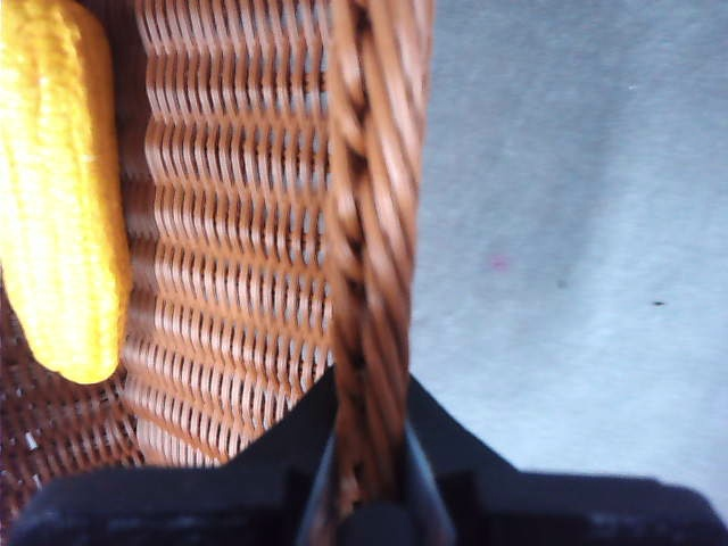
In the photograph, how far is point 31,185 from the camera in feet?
0.595

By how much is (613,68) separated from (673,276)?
0.121m

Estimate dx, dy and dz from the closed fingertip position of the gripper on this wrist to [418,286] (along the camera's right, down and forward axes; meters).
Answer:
(0.028, -0.017, 0.179)

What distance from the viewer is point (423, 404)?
0.102 m

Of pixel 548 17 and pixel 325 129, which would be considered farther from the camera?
pixel 548 17

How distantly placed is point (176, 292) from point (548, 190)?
0.681ft

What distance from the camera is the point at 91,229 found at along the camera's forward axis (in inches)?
7.59

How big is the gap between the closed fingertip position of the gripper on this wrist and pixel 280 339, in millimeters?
55

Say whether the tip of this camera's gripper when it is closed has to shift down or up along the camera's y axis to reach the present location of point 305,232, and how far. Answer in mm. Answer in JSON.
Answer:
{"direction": "up", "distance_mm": 39}

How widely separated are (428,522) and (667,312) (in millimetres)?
277

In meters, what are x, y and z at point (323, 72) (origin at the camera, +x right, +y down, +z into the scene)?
(-0.015, -0.060, 0.155)

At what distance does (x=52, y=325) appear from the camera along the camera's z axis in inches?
7.86

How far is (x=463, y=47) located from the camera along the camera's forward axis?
286 mm

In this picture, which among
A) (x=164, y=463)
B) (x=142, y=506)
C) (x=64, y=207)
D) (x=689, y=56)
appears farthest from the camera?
(x=689, y=56)

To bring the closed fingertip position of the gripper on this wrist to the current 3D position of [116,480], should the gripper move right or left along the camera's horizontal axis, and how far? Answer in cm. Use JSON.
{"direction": "left", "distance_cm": 2.8}

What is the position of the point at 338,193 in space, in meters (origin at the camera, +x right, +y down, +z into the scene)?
(-0.006, -0.014, 0.090)

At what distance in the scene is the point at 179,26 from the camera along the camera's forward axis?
178 mm

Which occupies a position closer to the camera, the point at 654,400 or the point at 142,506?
the point at 142,506

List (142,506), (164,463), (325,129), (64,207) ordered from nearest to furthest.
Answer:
(142,506) < (325,129) < (64,207) < (164,463)

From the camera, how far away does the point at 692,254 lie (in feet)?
0.953

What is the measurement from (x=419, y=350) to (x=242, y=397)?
0.151 meters

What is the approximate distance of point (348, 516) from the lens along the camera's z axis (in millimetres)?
80

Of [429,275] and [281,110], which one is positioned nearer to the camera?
[281,110]

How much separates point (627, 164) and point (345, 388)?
25.2 centimetres

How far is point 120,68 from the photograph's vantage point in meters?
0.196

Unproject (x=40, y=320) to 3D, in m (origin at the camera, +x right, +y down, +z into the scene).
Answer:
(-0.128, 0.019, 0.198)

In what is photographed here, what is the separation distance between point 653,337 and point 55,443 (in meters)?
0.315
